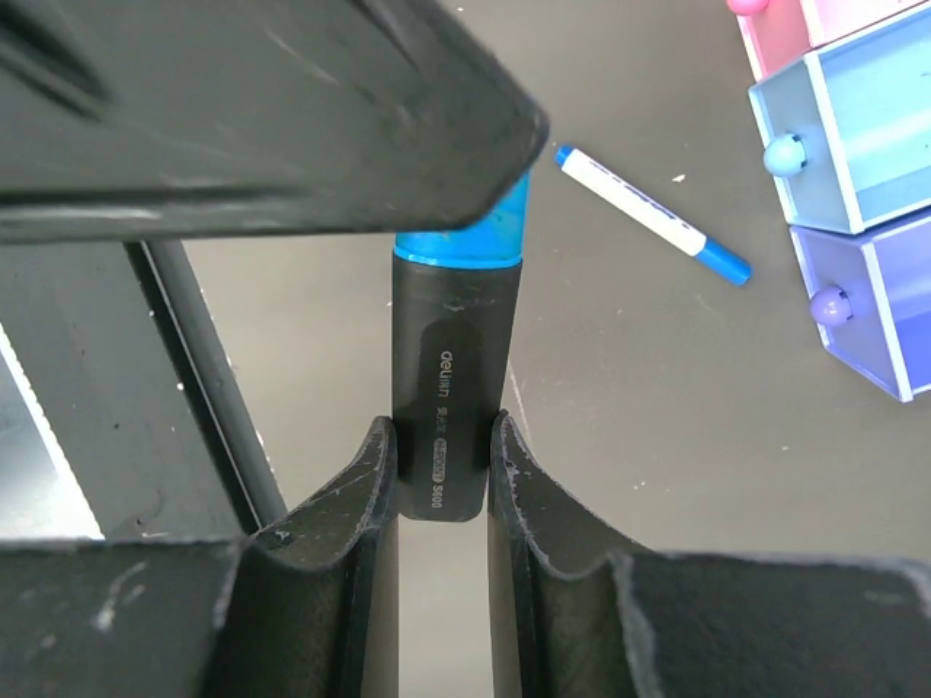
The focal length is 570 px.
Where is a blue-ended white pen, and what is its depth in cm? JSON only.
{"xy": [655, 217], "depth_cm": 30.5}
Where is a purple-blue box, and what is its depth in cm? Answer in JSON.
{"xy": [867, 282], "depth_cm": 23.6}
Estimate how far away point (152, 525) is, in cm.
42.2
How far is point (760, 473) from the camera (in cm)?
33.8
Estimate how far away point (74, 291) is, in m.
0.384
